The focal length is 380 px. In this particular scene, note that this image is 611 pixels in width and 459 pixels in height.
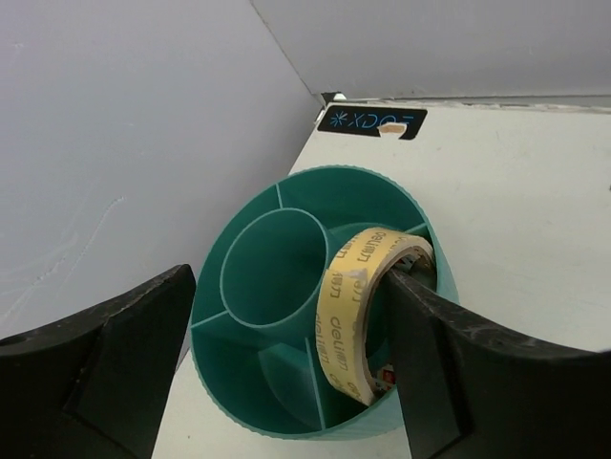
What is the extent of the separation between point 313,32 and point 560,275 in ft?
0.95

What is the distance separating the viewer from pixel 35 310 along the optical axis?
28.2cm

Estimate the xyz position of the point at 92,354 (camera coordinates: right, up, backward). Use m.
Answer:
(-0.045, -0.026, -0.081)

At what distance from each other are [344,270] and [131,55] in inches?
10.06

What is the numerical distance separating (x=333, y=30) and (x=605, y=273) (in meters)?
0.28

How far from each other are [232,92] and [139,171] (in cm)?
11.9

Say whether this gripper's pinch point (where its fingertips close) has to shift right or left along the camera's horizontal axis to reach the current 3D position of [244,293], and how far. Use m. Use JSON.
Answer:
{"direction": "left", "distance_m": 0.023}

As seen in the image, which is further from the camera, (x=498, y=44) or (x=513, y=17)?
(x=498, y=44)

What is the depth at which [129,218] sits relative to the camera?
0.32 metres

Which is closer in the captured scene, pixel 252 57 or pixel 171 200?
pixel 171 200

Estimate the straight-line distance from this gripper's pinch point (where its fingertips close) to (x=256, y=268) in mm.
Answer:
65

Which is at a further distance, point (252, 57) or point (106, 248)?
point (252, 57)

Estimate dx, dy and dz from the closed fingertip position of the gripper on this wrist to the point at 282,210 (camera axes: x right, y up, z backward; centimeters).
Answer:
(-0.3, 2.8, -4.6)

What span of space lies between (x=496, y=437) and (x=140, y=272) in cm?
32.4

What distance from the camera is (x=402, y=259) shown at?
155 mm

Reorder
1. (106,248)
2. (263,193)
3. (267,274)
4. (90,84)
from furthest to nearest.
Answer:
(106,248), (90,84), (263,193), (267,274)

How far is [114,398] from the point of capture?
90 mm

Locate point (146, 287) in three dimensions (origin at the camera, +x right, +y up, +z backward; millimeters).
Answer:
(-47, -17, -116)

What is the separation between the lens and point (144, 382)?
10.7 centimetres

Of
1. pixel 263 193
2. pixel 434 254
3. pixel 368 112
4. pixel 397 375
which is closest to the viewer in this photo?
pixel 397 375

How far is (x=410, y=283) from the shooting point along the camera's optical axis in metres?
0.12

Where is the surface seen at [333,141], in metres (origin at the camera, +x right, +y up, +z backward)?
(0.035, 0.091, -0.374)

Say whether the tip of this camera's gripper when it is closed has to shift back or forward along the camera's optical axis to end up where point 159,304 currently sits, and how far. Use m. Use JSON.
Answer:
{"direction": "back", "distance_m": 0.031}

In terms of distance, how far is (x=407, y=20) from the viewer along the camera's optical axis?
299 millimetres

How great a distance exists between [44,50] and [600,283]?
1.229ft

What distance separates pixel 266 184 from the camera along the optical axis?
0.43m

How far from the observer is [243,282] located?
0.670 ft
